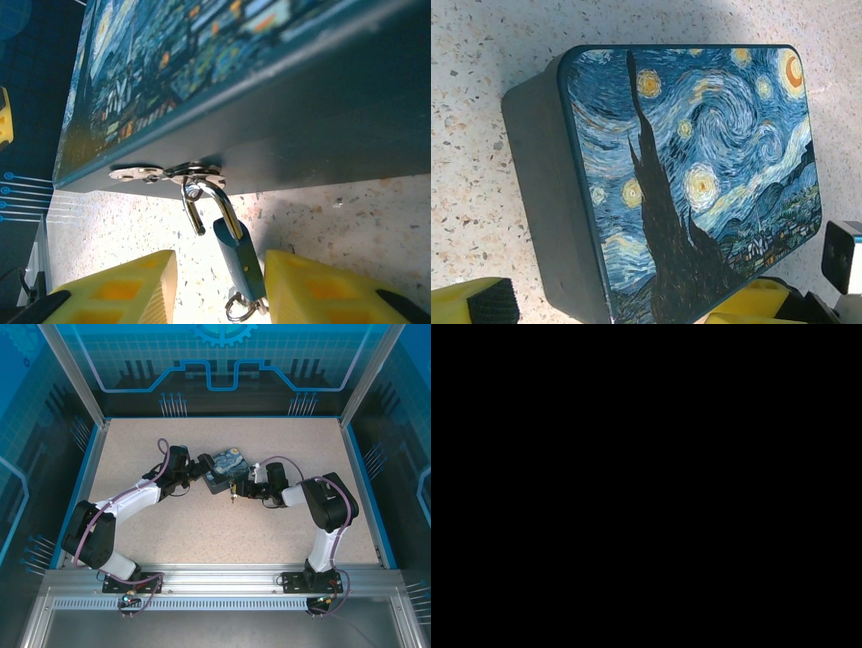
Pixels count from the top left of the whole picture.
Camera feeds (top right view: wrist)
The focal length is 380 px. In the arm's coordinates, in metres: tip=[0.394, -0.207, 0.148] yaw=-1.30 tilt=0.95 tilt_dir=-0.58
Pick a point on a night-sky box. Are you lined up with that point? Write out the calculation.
Night-sky box: at (692, 181)
Going straight down, the gripper lands at: (504, 246)
Gap right in the picture ≈ 0.057 m
Gap up in the picture ≈ 0.033 m
Picture right, in the arm's axes = (cos(yaw), sin(yaw)) = (cos(-1.30), sin(-1.30)) = (0.267, -0.964)
Picture up, in the arm's axes = (-sin(yaw), cos(yaw)) = (0.964, 0.267)
Move = gap right × picture right + gap up × picture up = 0.057 × (0.267, -0.964) + 0.033 × (0.964, 0.267) = (0.047, -0.046) m
New position = tip + move = (0.394, -0.207) + (0.047, -0.046) = (0.441, -0.253) m
Distance to move = √(0.047² + (-0.046)²) = 0.066 m
Lined up (within 0.02 m)? 0.066 ≥ 0.02, so no
